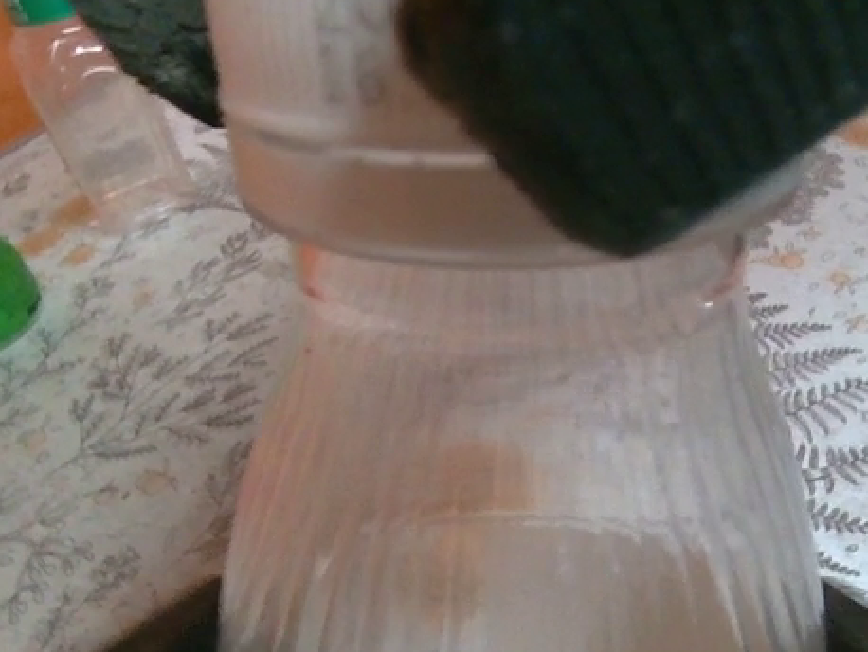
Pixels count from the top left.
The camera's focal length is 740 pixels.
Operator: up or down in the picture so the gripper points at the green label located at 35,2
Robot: Up
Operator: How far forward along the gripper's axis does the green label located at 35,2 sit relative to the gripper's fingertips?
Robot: 0.32 metres
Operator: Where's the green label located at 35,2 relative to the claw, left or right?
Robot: Left
